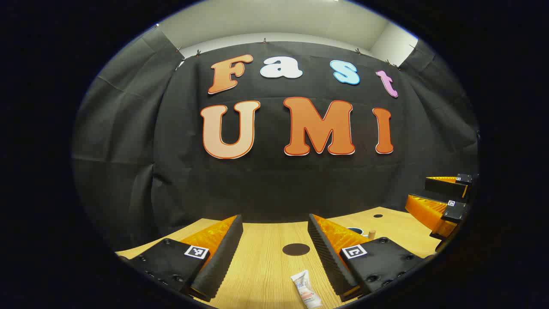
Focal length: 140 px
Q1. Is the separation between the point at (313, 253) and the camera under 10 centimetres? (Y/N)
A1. N

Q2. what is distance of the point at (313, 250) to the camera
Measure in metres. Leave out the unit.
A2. 0.334

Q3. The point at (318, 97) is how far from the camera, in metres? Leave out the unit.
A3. 0.546

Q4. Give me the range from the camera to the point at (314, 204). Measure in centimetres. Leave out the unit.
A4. 55.3

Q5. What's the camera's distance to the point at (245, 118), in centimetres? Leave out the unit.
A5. 52.8

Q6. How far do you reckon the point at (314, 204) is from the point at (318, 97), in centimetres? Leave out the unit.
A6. 54.5

